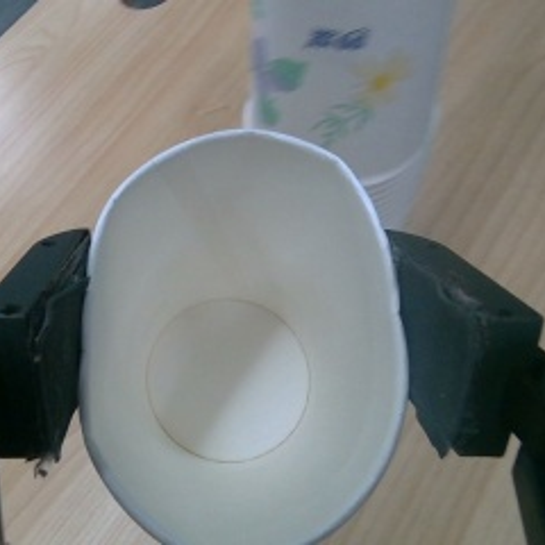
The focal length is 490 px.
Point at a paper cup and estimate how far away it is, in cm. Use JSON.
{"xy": [239, 364], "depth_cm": 13.6}
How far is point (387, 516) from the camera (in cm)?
21.8
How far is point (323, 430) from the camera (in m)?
0.108
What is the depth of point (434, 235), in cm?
26.7
